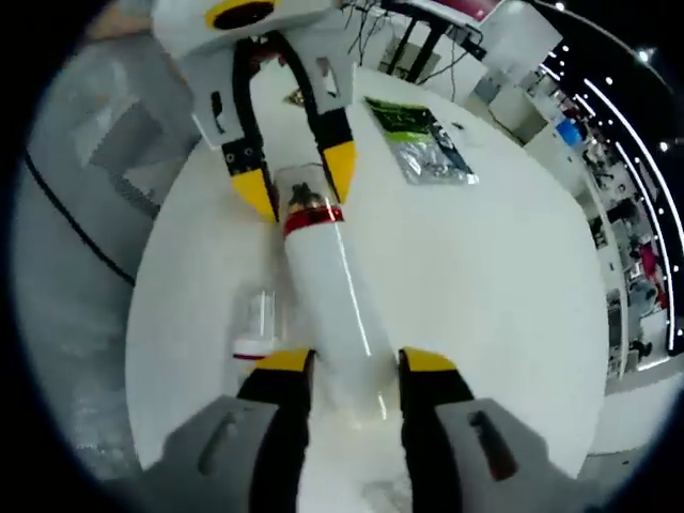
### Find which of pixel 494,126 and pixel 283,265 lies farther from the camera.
Pixel 494,126

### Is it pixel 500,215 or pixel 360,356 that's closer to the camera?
Pixel 360,356

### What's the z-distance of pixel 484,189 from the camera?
About 10.4 in

